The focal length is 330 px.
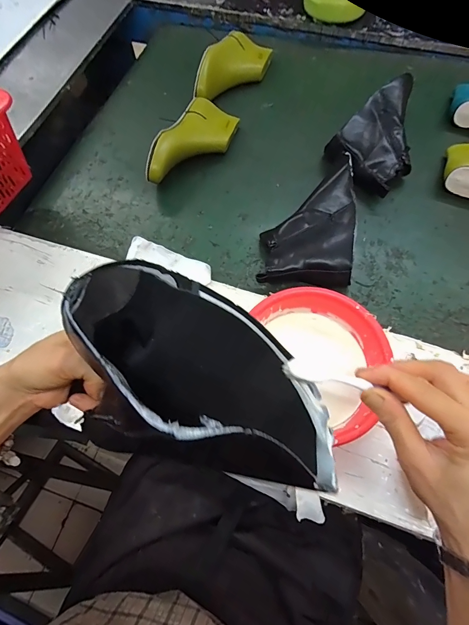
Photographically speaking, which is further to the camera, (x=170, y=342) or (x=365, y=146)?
(x=365, y=146)

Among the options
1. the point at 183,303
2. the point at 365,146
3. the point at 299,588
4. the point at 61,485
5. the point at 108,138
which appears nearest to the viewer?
the point at 183,303

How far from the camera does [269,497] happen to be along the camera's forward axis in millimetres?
465

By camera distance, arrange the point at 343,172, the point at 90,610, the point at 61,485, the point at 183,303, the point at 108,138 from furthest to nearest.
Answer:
1. the point at 61,485
2. the point at 108,138
3. the point at 343,172
4. the point at 90,610
5. the point at 183,303

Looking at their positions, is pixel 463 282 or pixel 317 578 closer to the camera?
pixel 317 578

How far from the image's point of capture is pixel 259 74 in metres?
0.764

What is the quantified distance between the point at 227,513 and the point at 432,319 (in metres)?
0.423

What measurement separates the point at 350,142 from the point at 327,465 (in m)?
0.583

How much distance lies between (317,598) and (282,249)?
478 millimetres

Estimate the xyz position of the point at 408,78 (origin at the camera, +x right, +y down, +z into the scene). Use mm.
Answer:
(332, -446, 629)

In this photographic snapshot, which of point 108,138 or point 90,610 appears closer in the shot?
point 90,610

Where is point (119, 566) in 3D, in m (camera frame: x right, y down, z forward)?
(-0.141, 0.310, 0.403)

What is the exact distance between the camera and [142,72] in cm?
82.9

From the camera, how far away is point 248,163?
0.682 meters

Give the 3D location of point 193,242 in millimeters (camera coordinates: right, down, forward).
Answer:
(-75, -129, 606)

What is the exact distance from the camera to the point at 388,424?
0.254m

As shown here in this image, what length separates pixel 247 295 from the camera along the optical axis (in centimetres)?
51.7

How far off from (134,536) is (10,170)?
0.601 m

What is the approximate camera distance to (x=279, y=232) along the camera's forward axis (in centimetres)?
56.1

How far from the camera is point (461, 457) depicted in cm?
22.7

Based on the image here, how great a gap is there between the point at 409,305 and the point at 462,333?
87 millimetres

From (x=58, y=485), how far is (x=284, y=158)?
1.205 meters

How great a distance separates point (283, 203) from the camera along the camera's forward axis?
62.9 cm
